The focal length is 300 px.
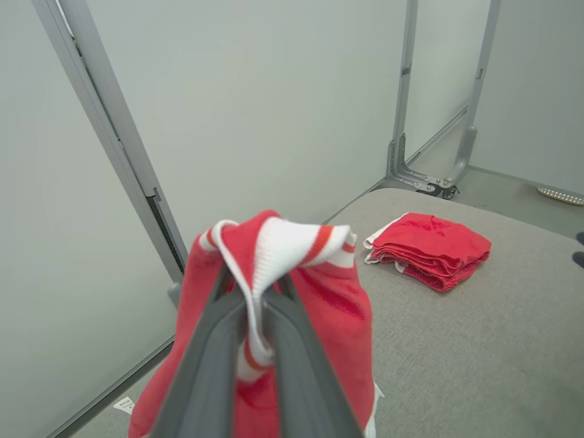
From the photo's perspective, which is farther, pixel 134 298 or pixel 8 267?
pixel 134 298

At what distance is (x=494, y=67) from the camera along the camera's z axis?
3.687 ft

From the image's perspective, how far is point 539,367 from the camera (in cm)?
38.0

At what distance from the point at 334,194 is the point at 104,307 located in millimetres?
822

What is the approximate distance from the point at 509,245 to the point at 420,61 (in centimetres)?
91.3

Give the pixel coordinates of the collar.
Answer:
(285, 243)

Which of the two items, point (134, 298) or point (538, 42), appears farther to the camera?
point (538, 42)

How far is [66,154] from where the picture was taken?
1.533 ft

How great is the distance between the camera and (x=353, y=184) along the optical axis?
1196mm

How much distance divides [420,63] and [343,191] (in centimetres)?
56.5

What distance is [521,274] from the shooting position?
1.627 ft

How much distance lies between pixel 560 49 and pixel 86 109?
1322 millimetres

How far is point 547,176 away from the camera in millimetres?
1178

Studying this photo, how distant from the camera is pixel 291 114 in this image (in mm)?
822

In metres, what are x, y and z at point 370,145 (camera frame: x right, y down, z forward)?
(0.292, -0.279, 1.172)

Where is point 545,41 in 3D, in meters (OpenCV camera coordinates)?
(0.793, -0.556, 0.992)

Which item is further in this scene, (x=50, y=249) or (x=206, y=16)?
(x=206, y=16)

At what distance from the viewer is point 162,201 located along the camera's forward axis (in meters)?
0.64
